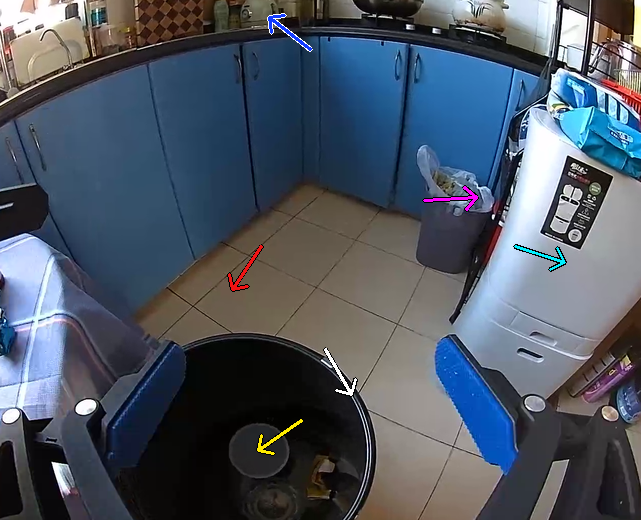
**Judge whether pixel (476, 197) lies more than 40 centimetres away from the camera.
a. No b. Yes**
b

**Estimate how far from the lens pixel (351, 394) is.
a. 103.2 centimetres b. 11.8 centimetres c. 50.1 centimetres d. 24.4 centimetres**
d

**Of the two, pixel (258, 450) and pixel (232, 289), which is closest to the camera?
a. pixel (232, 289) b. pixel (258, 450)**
b

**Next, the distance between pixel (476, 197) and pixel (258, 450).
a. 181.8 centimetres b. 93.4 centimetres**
b

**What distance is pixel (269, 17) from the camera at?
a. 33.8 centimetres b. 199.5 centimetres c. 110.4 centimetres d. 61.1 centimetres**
c

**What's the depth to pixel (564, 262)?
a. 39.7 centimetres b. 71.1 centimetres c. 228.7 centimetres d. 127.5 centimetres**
a

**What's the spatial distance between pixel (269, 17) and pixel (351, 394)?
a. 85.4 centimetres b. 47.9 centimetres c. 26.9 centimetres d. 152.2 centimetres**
d

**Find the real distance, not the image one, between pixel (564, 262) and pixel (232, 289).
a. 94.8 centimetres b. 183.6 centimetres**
a

